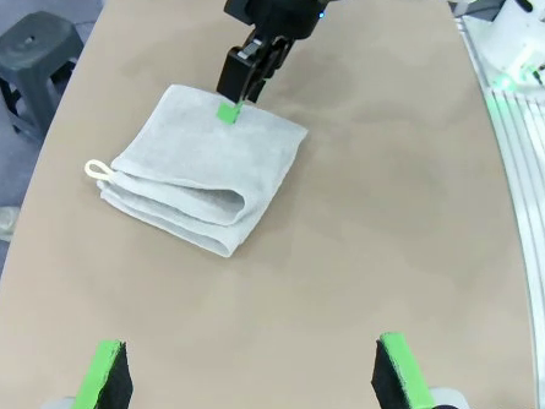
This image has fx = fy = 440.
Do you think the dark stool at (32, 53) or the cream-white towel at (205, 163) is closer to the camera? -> the cream-white towel
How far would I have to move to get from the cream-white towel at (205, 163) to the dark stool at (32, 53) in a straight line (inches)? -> 43.1 in
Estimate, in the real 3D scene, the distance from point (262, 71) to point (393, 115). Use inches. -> 8.1 in
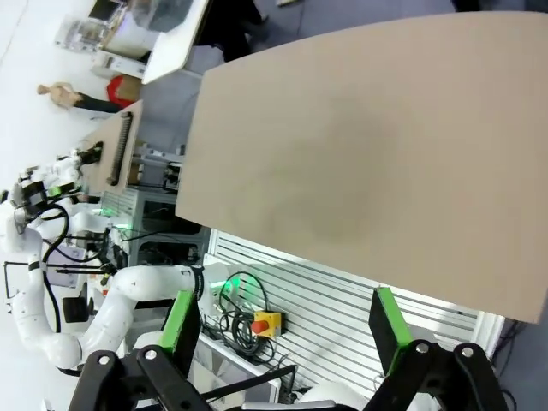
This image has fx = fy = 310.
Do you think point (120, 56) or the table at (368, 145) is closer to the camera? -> the table at (368, 145)
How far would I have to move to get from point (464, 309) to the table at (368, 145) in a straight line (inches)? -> 16.6 in
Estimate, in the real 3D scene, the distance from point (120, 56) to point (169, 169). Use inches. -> 96.6 in
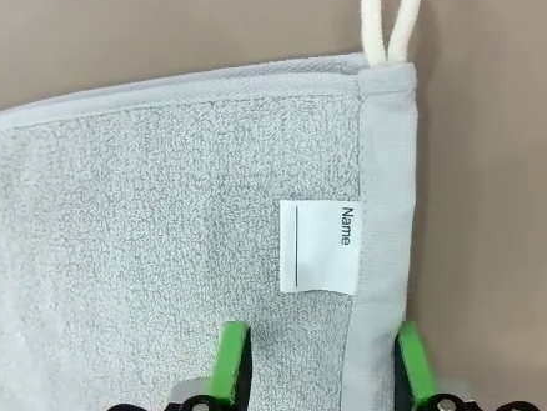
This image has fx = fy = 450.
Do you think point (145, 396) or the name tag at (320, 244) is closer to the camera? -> the name tag at (320, 244)
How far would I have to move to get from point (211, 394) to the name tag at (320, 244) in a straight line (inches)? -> 2.4 in
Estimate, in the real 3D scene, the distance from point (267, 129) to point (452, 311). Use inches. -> 3.5 in
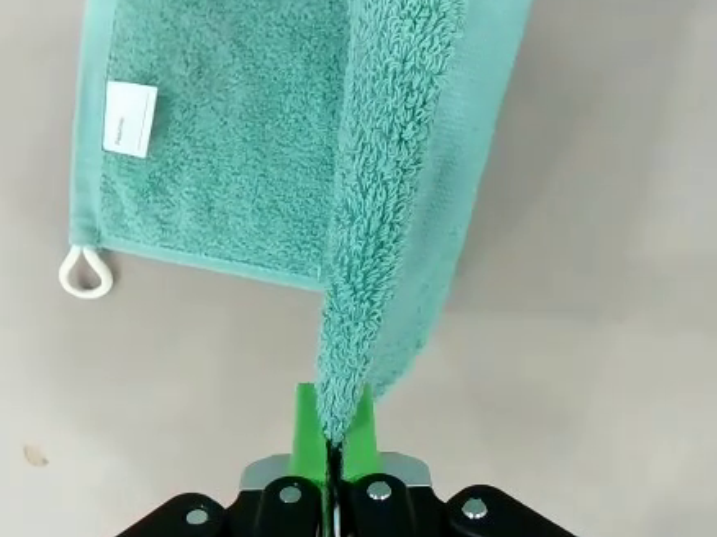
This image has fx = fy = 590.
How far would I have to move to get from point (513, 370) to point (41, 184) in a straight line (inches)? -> 9.9 in
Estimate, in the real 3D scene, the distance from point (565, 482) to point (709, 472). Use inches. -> 3.5 in
